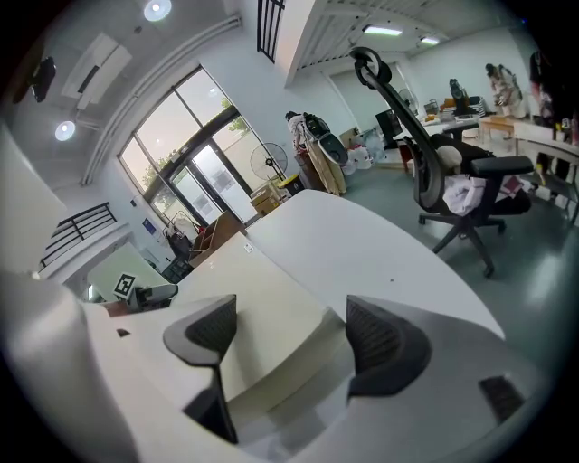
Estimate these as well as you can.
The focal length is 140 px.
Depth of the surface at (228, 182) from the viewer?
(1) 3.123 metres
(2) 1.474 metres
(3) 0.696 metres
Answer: 1
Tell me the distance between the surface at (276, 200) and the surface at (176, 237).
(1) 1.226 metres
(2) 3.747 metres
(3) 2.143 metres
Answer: 3
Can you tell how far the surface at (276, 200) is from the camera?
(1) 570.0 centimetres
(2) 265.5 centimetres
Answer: 2
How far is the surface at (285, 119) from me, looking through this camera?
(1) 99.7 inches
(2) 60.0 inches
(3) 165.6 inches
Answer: 1
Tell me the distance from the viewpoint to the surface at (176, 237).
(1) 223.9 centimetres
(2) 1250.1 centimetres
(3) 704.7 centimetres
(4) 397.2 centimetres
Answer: 1
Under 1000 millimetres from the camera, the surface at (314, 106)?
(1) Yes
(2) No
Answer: 2
